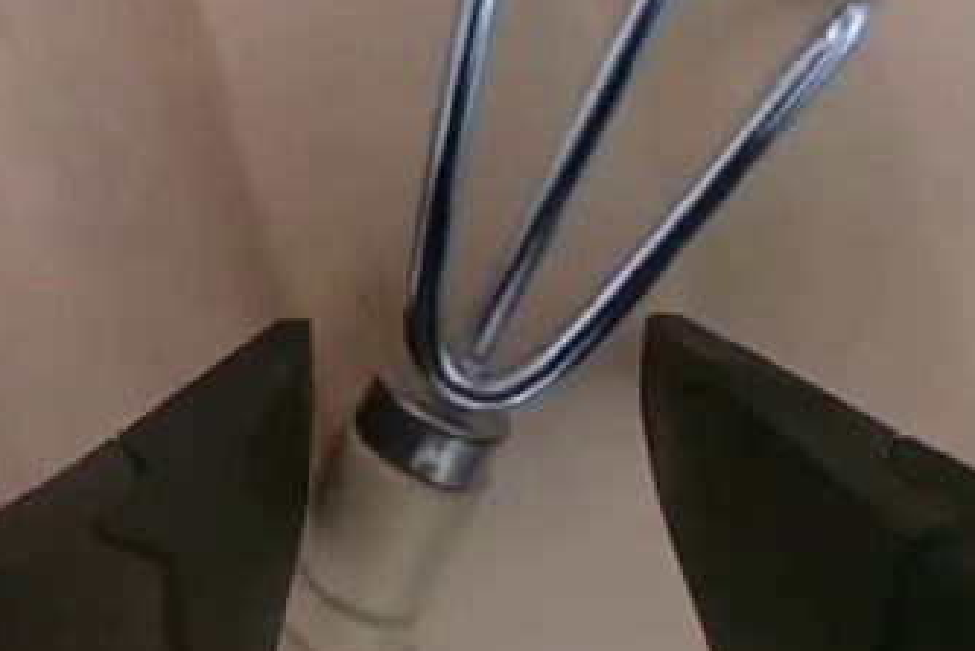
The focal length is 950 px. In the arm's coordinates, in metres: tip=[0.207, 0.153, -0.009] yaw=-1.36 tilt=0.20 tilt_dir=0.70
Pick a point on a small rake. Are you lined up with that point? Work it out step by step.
Small rake: at (582, 147)
Where the gripper would land: (487, 353)
Gap right in the picture: about 0.010 m
Gap up in the picture: about 0.023 m
Picture right, in the arm's axes = (cos(yaw), sin(yaw)) = (cos(-1.36), sin(-1.36)) = (0.209, -0.978)
Picture up, in the arm's axes = (-sin(yaw), cos(yaw)) = (0.978, 0.209)
Move = gap right * picture right + gap up * picture up = 0.010 * (0.209, -0.978) + 0.023 * (0.978, 0.209) = (0.025, -0.005) m
New position = tip + move = (0.207, 0.153) + (0.025, -0.005) = (0.232, 0.148) m
Distance to move = sqrt(0.025^2 + (-0.005)^2) = 0.025 m
Lined up (within 0.02 m)? 0.025 >= 0.02, so no
